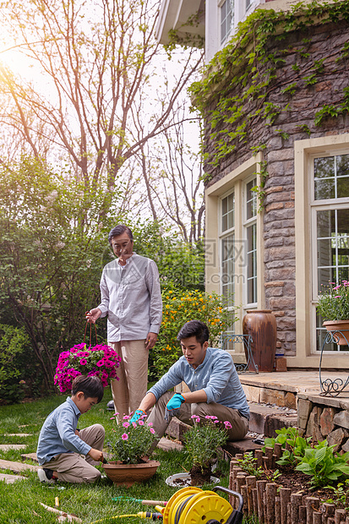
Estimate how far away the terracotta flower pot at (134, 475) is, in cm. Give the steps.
Edge pixels: (101, 466), (159, 464)
True span ≈ 32.6 cm
Span in pixels = √((159 - 101)² + (466 - 464)²) = 58 px
Focal length ≈ 490 px
Distance from the camera = focal length × true span / span in pixels = 490 × 32.6 / 58 = 275.4 cm
